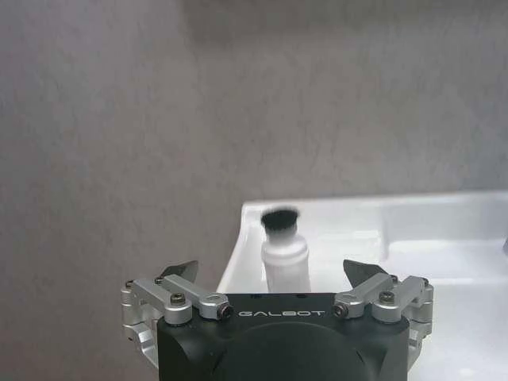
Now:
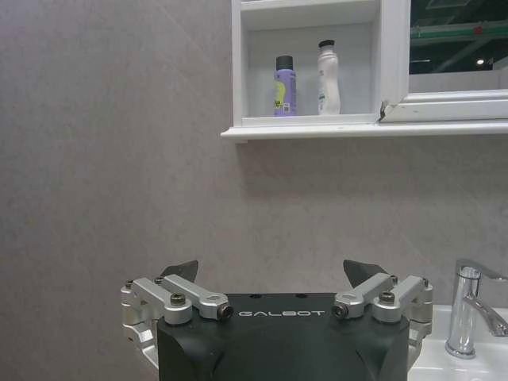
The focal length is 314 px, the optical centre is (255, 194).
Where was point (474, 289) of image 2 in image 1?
out of view
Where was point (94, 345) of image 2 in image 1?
[31, 283]
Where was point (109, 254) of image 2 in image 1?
[14, 163]
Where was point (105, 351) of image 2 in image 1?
[45, 288]
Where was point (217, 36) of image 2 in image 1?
out of view
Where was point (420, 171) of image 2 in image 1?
out of view
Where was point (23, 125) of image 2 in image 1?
out of view
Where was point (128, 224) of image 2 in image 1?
[28, 115]
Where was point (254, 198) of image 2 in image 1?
[205, 48]
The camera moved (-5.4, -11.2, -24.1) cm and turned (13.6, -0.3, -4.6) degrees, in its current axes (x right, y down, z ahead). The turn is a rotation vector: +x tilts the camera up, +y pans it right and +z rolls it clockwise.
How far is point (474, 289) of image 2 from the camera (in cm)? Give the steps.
In image 1: out of view, so can't triangulate
Estimated depth ≈ 58.5 cm
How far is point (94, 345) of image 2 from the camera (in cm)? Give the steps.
In image 1: (31, 283)
Lens distortion: small
Corrected for the turn = (31, 283) rotated by (-13.6, 0.3, 4.6) degrees = (2, 349)
Shift in x = 2 − 94 = -92 px
Pixels from centre = 2 − 255 = -253 px
Depth = (focal length × move right − pixels from centre × move ahead) / shift = (314 × (-5.4) − (-253) × (-24.1)) / (-92) = (-1695.6 − 6097.3) / (-92) = -7792.9 / (-92) = 84.7 cm
